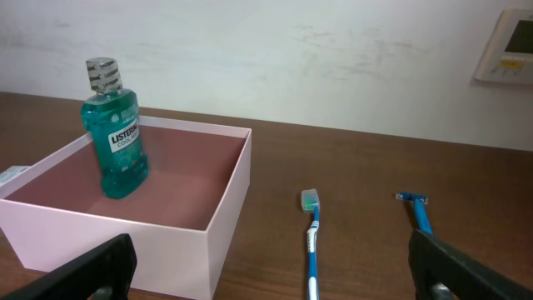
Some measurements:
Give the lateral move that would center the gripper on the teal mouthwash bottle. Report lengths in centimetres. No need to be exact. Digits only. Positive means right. -18
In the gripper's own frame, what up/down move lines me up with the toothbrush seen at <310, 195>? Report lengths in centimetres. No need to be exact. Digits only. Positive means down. 14
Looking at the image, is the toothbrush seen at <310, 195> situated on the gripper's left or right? right
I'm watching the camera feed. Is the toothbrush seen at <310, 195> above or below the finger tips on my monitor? Above.
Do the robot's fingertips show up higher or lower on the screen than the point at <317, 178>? Lower.
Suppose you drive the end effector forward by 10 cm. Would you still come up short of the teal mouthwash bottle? Yes.
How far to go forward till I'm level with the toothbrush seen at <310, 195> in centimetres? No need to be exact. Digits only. 24
